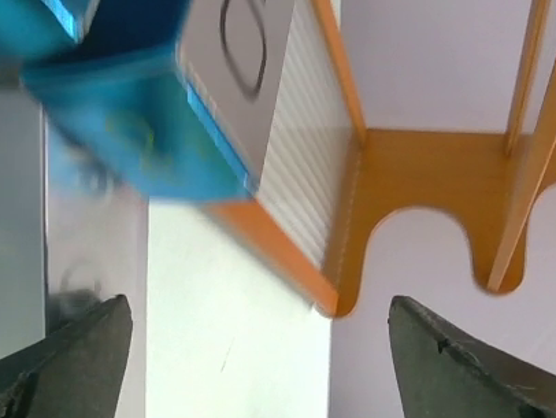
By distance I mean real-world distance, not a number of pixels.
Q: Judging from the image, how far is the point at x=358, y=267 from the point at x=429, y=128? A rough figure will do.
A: Around 15 centimeters
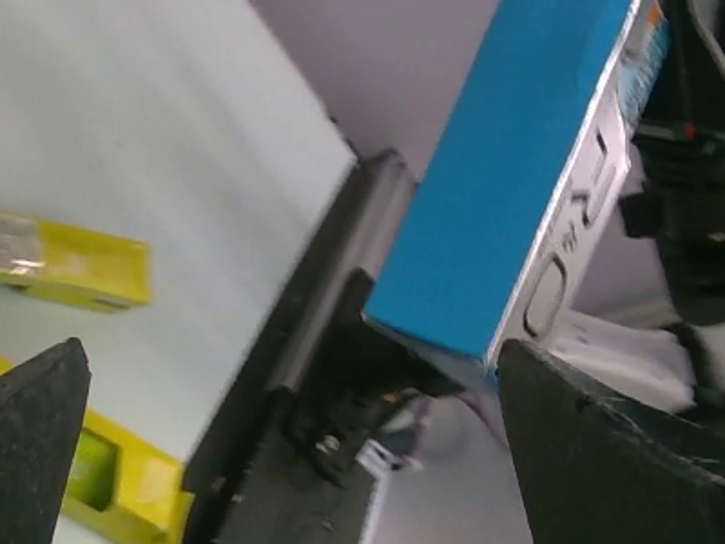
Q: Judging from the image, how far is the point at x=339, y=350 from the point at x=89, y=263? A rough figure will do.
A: Around 24 centimeters
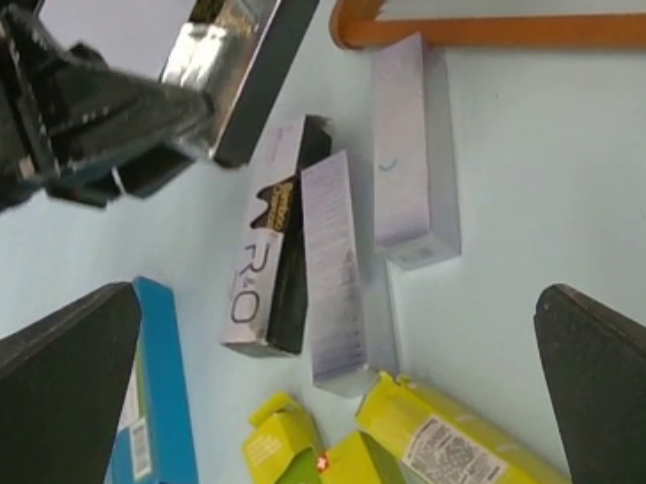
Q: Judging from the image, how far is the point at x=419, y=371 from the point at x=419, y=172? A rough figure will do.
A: Around 13 centimeters
